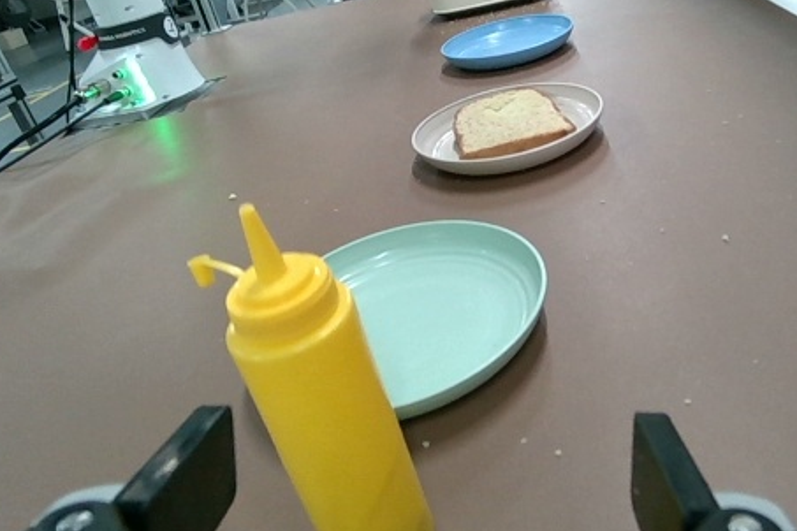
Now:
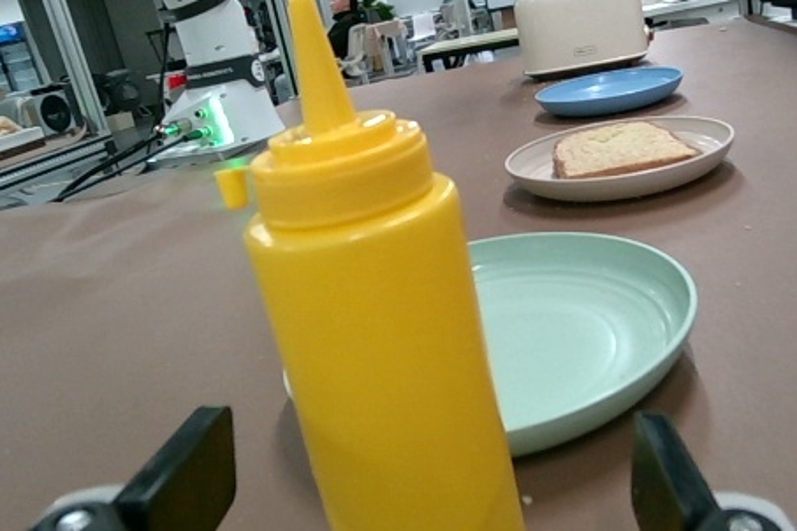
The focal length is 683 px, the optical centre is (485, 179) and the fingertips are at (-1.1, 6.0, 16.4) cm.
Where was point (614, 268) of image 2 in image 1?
[493, 249]
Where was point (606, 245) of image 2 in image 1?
[486, 231]
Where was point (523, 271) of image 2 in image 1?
[425, 253]
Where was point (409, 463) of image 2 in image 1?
[340, 458]
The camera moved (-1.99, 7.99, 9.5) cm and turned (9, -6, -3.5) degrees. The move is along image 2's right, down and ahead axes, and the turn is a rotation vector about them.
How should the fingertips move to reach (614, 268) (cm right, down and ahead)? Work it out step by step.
In image 1: (493, 249)
Lens distortion: small
With the camera's turn undone = (493, 249) rotated by (-9, 6, 3.5) degrees = (558, 364)
Shift in y = 364 - 268 = 96 px
Pixels from centre = 364 - 179 = 185 px
Depth = (focal length * move down - pixels from centre * move ahead) / shift = (683 * 7.99 - 185 * 9.5) / 96 = (5457.17 - 1757.5) / 96 = 3699.67 / 96 = 38.5 cm
Right of the camera = (x - centre x) * depth / focal length = (614 - 485) * 38.5 / 683 = 7.3 cm
Down from the camera = (y - centre y) * depth / focal length = (268 - 179) * 38.5 / 683 = 5.0 cm
Offset = (right, down, depth) - fingertips = (7.3, 5.0, 38.5) - (-1.1, 6.0, 16.4) = (8.4, -1.0, 22.1) cm
Between the fingers? no
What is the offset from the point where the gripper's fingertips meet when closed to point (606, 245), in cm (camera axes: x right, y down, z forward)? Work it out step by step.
In image 1: (486, 231)
Lens distortion: small
With the camera's turn undone = (486, 231) rotated by (-9, 6, 3.5) degrees = (552, 344)
Shift in y = 344 - 245 = 99 px
Pixels from centre = 344 - 179 = 165 px
Depth = (focal length * move down - pixels from centre * move ahead) / shift = (683 * 7.99 - 165 * 9.5) / 99 = (5457.17 - 1567.5) / 99 = 3889.67 / 99 = 39.3 cm
Right of the camera = (x - centre x) * depth / focal length = (606 - 485) * 39.3 / 683 = 7.0 cm
Down from the camera = (y - centre y) * depth / focal length = (245 - 179) * 39.3 / 683 = 3.8 cm
Offset = (right, down, depth) - fingertips = (7.0, 3.8, 39.3) - (-1.1, 6.0, 16.4) = (8.1, -2.2, 22.9) cm
Between the fingers? no
